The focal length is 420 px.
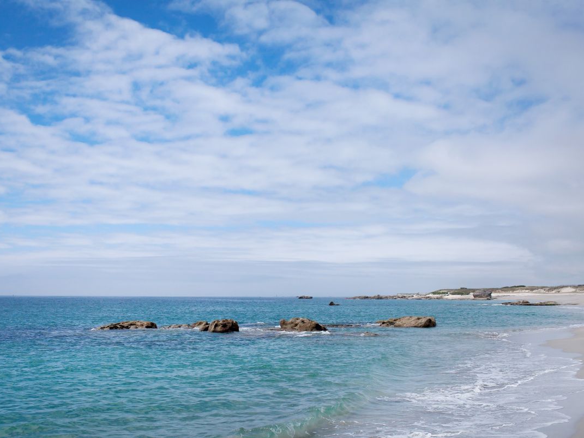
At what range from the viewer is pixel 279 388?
1879 cm

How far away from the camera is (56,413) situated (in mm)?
14753

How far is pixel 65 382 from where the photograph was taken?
786 inches

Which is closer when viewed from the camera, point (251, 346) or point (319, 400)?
point (319, 400)

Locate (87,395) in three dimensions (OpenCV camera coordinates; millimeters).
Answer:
(-8491, 7357, 17236)

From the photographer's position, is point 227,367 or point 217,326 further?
point 217,326

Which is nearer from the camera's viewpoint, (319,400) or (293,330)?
(319,400)

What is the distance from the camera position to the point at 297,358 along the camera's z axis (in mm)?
27042

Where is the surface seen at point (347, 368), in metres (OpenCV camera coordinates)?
(3.14, 8.49, 23.74)

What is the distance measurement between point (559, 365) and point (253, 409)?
1792 centimetres

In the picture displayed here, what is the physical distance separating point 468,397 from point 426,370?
21.9 feet

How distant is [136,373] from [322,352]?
13.2 meters

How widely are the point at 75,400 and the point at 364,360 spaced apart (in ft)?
54.8

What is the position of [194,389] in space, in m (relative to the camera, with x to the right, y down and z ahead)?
(-4.32, 7.59, 18.53)

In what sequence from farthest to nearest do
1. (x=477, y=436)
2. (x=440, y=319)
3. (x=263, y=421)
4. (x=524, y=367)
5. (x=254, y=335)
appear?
(x=440, y=319), (x=254, y=335), (x=524, y=367), (x=263, y=421), (x=477, y=436)

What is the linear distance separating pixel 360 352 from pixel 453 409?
1558 cm

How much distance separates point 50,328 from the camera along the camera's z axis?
5233 cm

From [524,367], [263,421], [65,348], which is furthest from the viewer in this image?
[65,348]

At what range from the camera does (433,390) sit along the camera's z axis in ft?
59.7

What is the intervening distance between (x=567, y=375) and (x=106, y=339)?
35405 mm

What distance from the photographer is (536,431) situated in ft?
38.9

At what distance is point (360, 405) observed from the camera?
1599 cm

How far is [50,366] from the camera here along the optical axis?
951 inches
